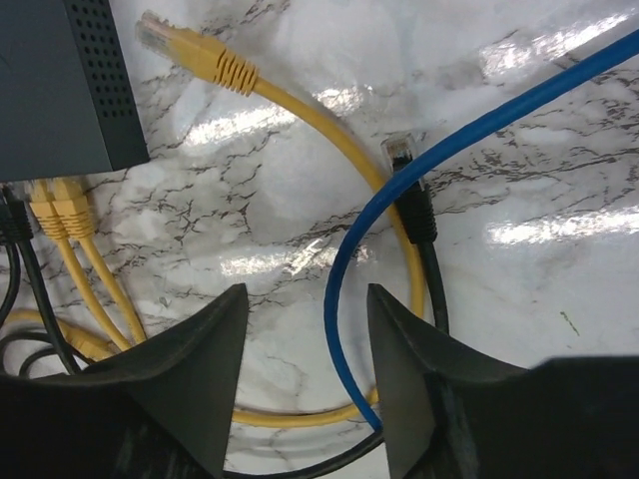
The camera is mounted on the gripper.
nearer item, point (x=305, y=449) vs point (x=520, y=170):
point (x=520, y=170)
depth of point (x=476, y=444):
5.1 centimetres
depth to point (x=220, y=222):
19.2 centimetres
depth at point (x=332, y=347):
18.3 centimetres
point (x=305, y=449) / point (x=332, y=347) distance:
8.9 centimetres
